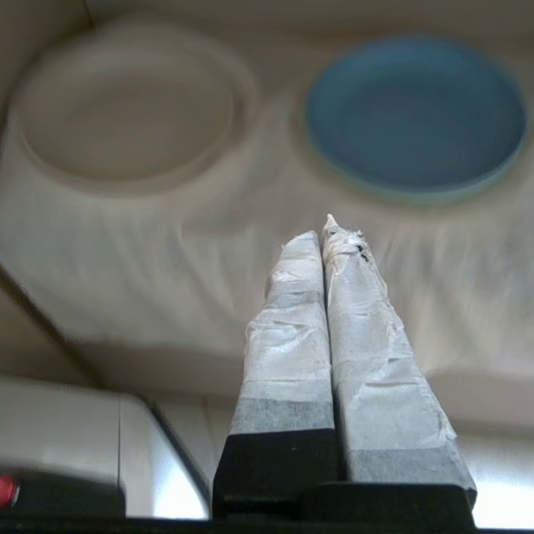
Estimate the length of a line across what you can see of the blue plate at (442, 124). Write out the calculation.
Real span ≈ 19.1 cm
Endpoints: (311, 90), (519, 145)
Apparent span = √((519 - 311)² + (145 - 90)²) = 215 px
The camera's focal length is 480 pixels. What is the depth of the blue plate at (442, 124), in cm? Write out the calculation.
Distance = focal length · real span / apparent span = 480 · 19.1 / 215 = 42.6 cm
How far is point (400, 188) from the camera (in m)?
0.388
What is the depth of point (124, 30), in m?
0.535
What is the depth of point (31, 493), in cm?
51.2
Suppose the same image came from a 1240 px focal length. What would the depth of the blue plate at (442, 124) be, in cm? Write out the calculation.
Distance = focal length · real span / apparent span = 1240 · 19.1 / 215 = 110.2 cm
